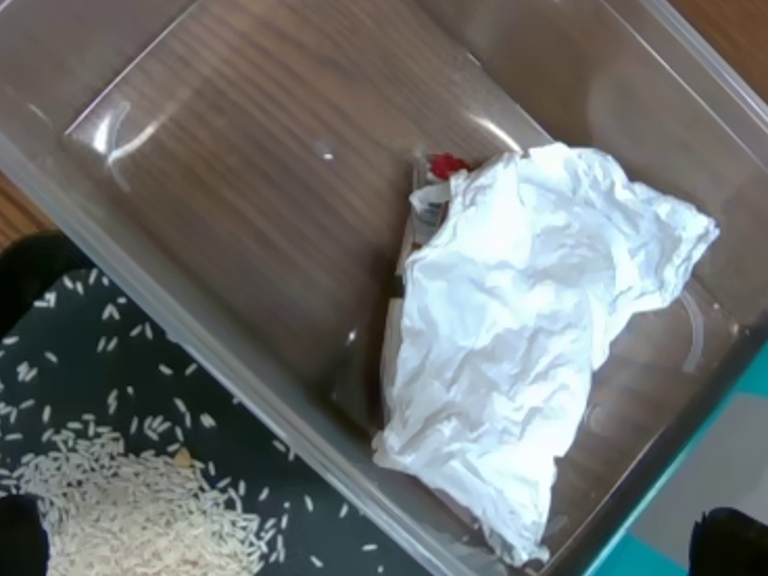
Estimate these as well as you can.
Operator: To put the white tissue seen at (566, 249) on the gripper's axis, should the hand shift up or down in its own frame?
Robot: Shift down.
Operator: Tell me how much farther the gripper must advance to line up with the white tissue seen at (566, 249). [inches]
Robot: It's 7.3in.
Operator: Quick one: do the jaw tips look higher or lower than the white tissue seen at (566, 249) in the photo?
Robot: In the photo, the jaw tips appear lower than the white tissue seen at (566, 249).
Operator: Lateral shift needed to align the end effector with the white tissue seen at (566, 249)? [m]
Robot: Around 0.080m to the right.
